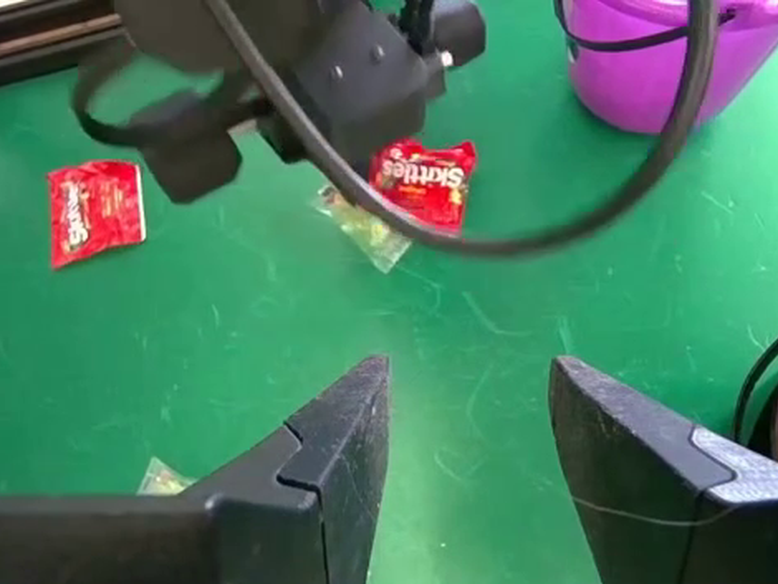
**Question:** Drawing a vertical line through the purple cup, how many of the red candy @ (95, 189) and the purple cup lie strictly to its right in the picture: one or none?
**Answer:** None.

**Question:** Were the red candy @ (95, 189) and the purple cup swapped, would the camera then see the red candy @ (95, 189) to the right or left of the purple cup?
**Answer:** Right.

